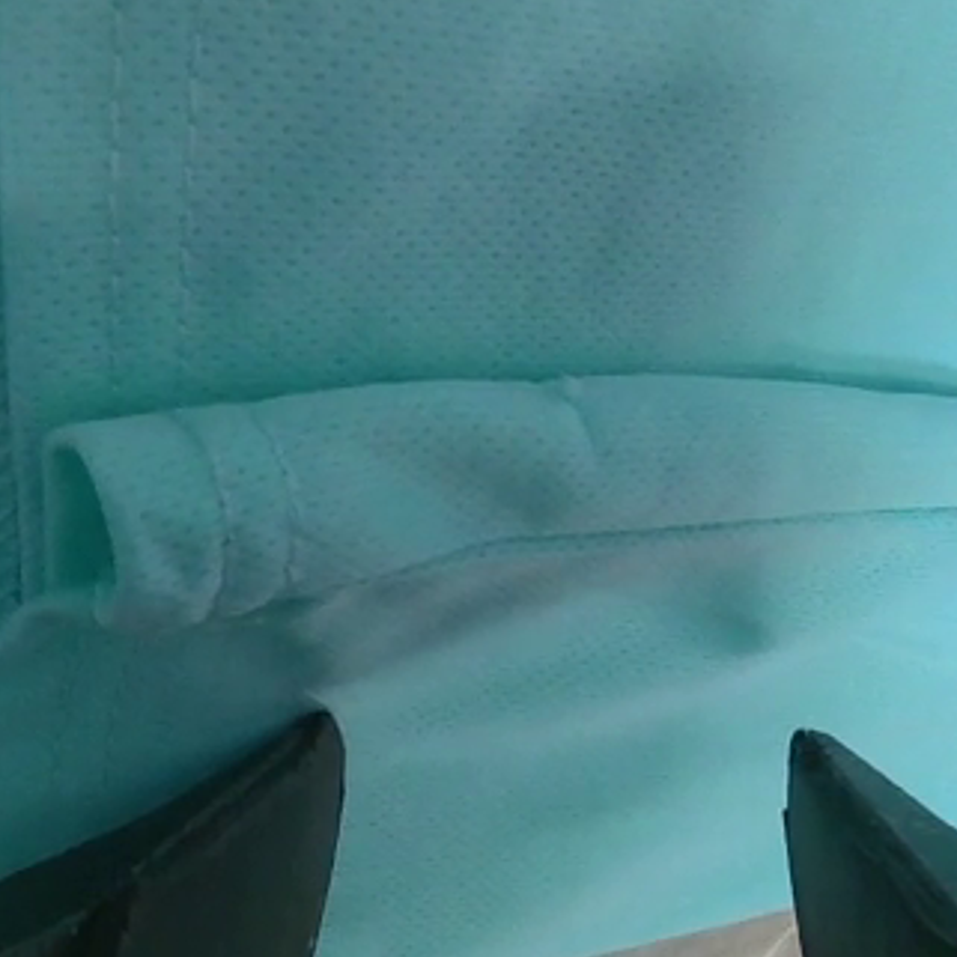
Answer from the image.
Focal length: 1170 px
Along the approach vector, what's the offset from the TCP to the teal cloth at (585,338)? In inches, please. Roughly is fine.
It's 1 in.
